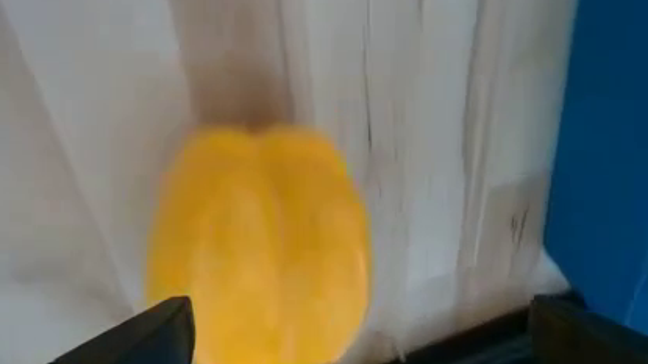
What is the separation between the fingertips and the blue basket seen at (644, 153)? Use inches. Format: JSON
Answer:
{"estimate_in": 6.0}
